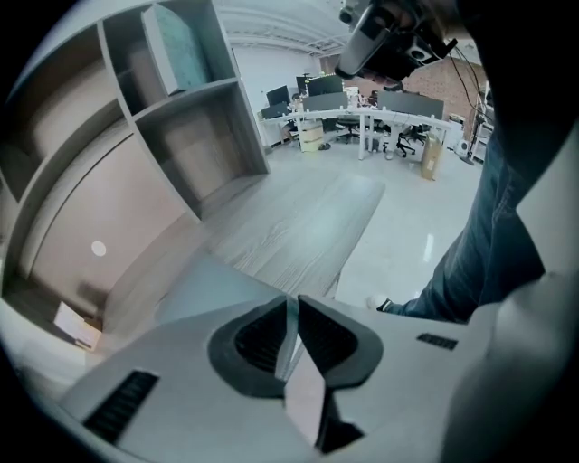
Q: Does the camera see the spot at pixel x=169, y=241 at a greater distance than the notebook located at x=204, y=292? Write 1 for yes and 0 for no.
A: 1
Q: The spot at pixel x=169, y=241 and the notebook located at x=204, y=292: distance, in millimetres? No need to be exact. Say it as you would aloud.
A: two hundred thirty-two millimetres
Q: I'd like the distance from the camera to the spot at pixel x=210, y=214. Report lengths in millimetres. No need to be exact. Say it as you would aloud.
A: three hundred twenty-three millimetres
